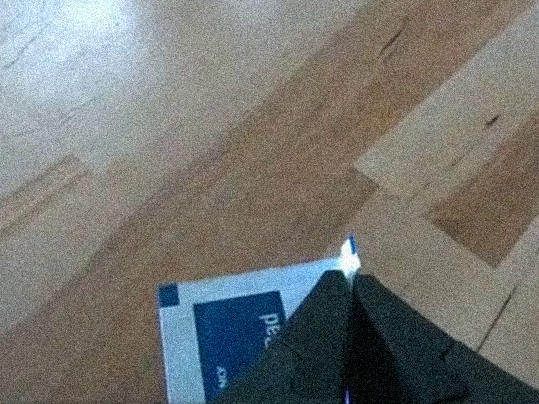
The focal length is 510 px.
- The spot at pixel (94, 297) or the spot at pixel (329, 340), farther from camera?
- The spot at pixel (94, 297).
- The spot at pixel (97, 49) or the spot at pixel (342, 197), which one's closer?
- The spot at pixel (342, 197).
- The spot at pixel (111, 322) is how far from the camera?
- 97 mm.
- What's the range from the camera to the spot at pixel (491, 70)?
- 123 mm.
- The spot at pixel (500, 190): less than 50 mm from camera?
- Nope.
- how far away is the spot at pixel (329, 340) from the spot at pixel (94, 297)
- 50 mm.
